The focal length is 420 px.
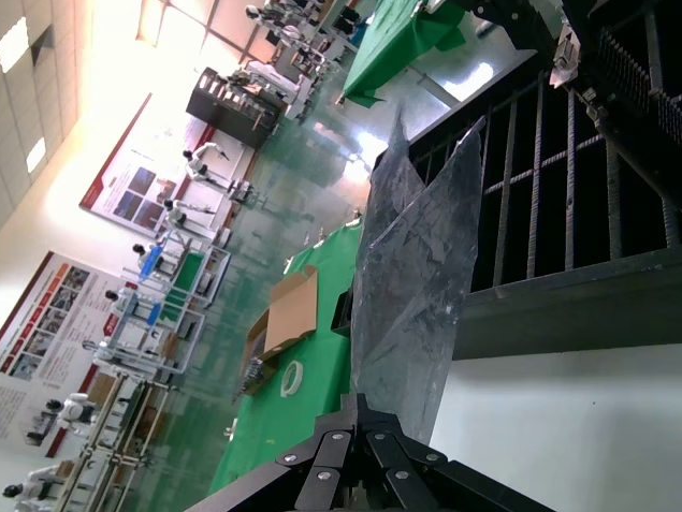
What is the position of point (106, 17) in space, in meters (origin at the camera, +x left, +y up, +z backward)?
(3.762, 3.830, -6.642)

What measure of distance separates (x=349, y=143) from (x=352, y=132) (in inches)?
4.67

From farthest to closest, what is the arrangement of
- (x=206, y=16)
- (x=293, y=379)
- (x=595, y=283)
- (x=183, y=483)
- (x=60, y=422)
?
(x=206, y=16), (x=60, y=422), (x=183, y=483), (x=293, y=379), (x=595, y=283)

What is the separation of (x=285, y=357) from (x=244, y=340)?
135.17 inches

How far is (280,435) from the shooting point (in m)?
1.026

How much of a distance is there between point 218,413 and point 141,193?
4902 mm

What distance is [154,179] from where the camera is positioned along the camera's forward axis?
764.3 centimetres

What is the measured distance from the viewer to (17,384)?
20.709ft

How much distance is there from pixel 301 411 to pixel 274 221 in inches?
180.87

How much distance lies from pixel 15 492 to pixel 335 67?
7228 mm

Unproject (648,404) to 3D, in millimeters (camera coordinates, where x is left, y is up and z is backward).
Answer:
(-284, -137, -388)

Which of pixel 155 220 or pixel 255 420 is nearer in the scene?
pixel 255 420

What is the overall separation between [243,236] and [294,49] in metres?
2.957

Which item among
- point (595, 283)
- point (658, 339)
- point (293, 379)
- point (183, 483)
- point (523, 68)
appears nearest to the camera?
point (595, 283)

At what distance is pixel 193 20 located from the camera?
7.205 meters

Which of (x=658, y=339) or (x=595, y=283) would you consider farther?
(x=658, y=339)

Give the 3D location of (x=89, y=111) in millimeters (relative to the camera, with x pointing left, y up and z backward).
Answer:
(4469, 2577, -7369)

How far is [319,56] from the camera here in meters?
5.892

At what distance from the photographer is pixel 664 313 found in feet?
1.148

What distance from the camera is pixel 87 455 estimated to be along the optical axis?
542.0cm

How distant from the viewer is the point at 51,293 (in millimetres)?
6709

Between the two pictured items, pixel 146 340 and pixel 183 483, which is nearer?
pixel 183 483

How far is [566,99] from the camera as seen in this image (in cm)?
49.1
